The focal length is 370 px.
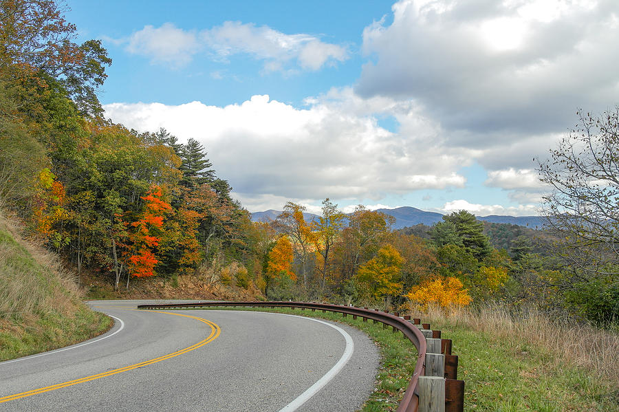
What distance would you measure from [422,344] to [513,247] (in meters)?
77.8

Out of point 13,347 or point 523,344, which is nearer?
point 523,344

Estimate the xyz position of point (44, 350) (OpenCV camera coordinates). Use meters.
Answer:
(-7.80, 4.25, 10.88)

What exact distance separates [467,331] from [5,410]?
30.9 ft

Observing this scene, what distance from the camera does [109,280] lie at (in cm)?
3897

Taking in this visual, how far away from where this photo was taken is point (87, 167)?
31.5m

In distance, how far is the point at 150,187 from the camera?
3738 centimetres

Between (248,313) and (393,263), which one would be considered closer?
(248,313)

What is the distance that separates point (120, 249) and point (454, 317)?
37.0 m

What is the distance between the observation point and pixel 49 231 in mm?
29734

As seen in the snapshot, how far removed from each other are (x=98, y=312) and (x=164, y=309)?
9.26 m

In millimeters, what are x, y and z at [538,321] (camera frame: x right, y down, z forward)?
(6046, 3055, 9773)

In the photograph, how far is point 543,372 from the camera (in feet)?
19.7

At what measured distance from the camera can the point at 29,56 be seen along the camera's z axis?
20406 millimetres

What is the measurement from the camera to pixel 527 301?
1440 cm

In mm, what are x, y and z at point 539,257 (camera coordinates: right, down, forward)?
(8318, 1865, 13367)

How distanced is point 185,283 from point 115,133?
18495mm

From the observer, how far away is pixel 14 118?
19531 mm

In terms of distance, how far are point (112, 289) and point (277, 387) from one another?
3867 cm

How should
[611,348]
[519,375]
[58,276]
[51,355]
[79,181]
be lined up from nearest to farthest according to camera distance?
[519,375] → [611,348] → [51,355] → [58,276] → [79,181]

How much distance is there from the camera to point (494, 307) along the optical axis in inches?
459

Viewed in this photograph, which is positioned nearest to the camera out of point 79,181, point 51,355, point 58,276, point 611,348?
point 611,348

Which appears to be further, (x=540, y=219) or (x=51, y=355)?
(x=540, y=219)
